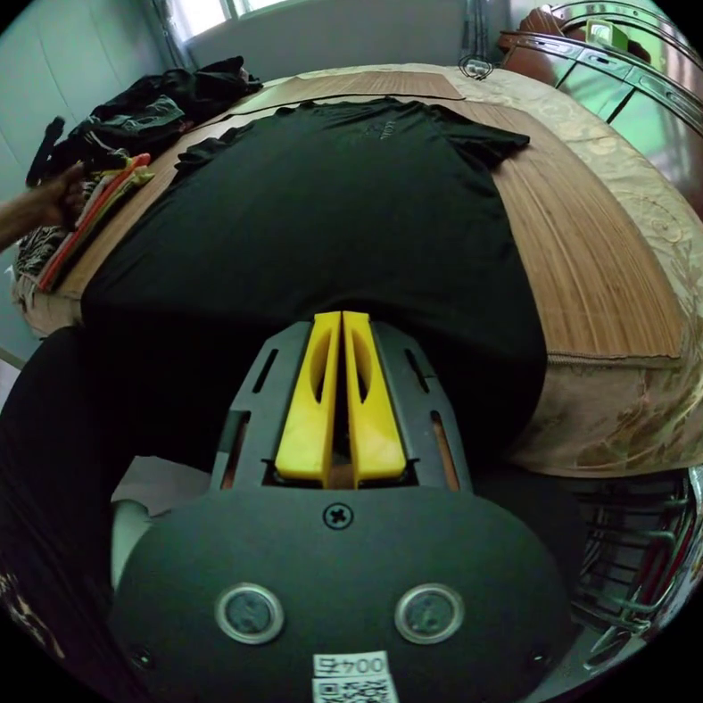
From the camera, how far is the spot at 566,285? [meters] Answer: 0.181 meters
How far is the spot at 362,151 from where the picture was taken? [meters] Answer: 0.315 meters
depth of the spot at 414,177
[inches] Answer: 10.5 inches
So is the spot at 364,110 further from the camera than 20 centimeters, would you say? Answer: Yes
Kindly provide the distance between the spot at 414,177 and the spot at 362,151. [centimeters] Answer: 12.5 centimeters
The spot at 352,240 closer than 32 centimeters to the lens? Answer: Yes
